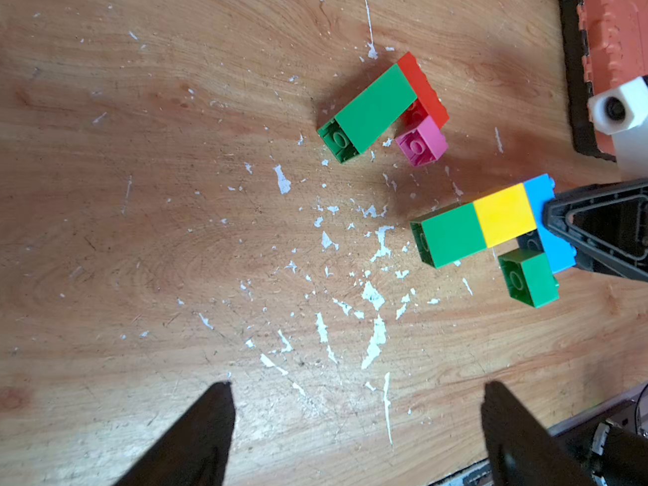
Input: Tell me the distance from the camera to the yellow brick located at column 506, row 215.
A. 22.9 centimetres
B. 42.6 centimetres
Output: A
Input: Depth estimate for the blue brick located at column 538, row 189, please.
A. 72.2 centimetres
B. 23.4 centimetres
C. 41.1 centimetres
Output: B
Input: Is the blue brick located at column 538, row 189 positioned to the left or right of the gripper in this frame?
A. right
B. left
Output: A
Input: Is the yellow brick located at column 506, row 215 left or right of the gripper, and by how much?
A. left: 10.3 centimetres
B. right: 10.3 centimetres
Output: B
